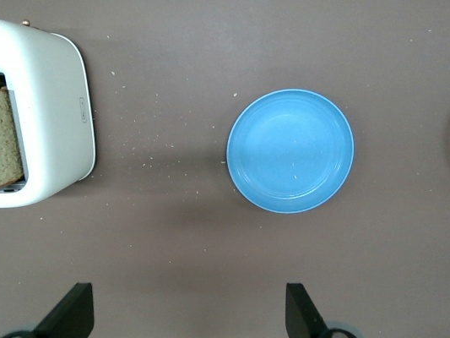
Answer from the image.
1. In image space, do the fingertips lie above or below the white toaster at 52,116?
The fingertips appear below the white toaster at 52,116 in the image.
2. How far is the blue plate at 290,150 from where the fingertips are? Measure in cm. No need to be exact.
Distance is 40 cm.
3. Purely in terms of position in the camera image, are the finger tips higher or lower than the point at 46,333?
The finger tips are higher in the camera image.
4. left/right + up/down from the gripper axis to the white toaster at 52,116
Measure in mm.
To line the gripper up with the white toaster at 52,116 in its own frame, it should move 186 mm to the left and 103 mm up.
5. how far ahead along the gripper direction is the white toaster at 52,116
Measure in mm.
248 mm along the approach axis.
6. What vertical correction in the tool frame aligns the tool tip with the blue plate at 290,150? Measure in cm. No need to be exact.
The gripper's vertical error to the blue plate at 290,150, expressed in its own frame, is 5 cm up.
